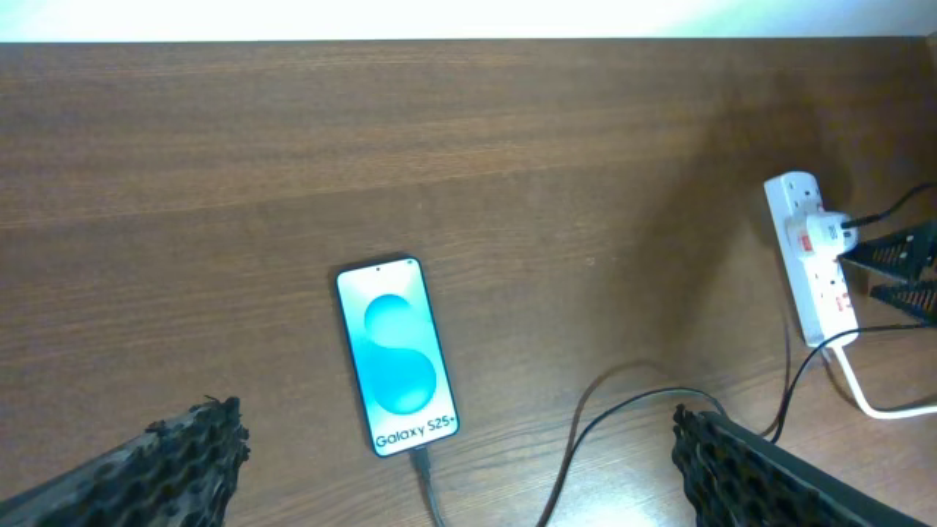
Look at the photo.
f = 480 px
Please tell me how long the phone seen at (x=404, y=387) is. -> 15.9 cm
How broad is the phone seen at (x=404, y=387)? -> 7.4 cm
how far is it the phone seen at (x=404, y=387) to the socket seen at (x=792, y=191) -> 50.1 cm
